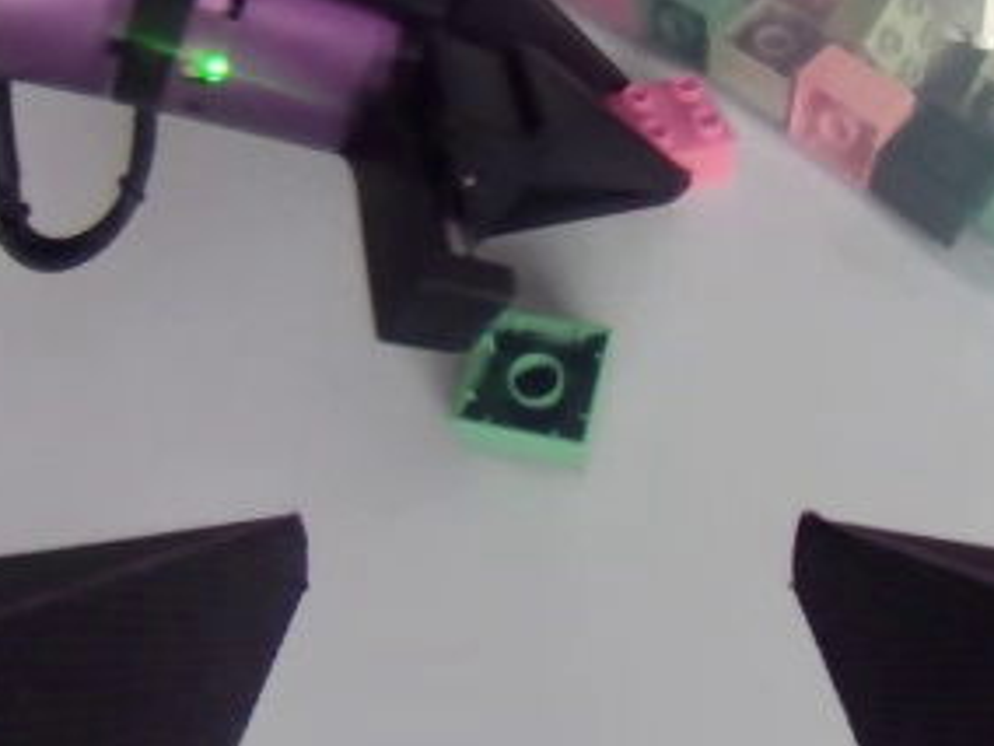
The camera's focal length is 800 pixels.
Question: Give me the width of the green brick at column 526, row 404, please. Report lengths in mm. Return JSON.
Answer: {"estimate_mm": 32}

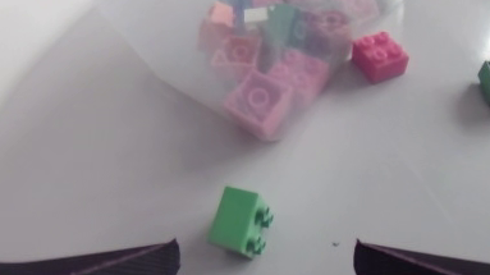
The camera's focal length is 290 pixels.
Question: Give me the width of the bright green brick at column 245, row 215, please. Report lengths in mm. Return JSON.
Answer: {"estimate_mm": 25}

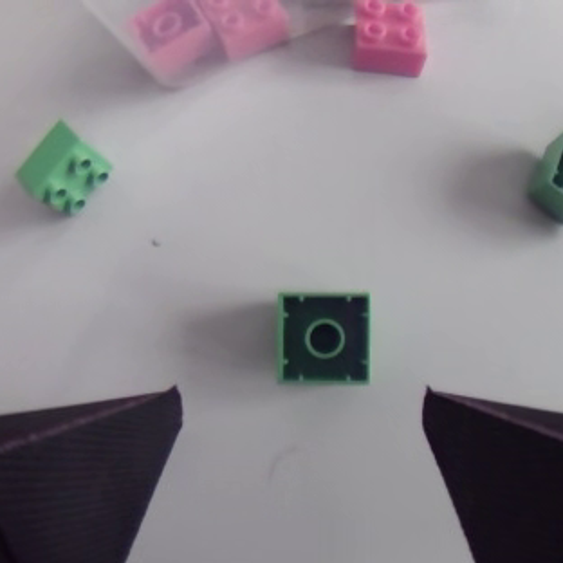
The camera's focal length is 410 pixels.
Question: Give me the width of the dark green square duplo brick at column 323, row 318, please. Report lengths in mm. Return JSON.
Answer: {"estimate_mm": 30}

